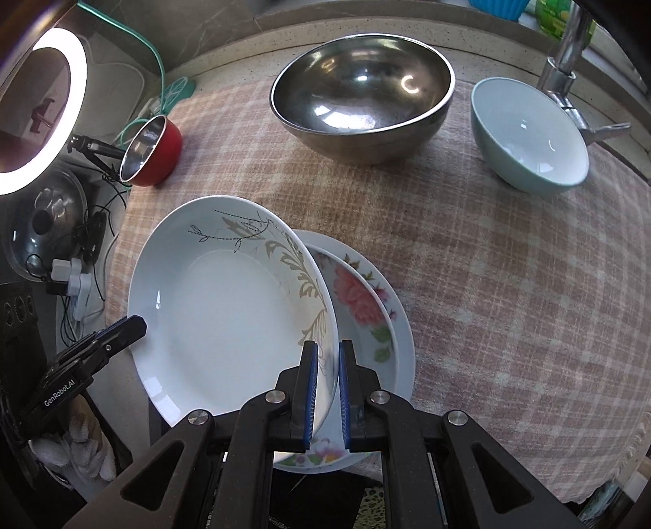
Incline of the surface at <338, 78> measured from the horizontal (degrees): 39
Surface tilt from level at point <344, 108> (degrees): 16
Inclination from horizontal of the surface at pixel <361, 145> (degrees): 81
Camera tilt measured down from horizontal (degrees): 71
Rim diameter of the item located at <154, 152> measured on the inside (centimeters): 10.3
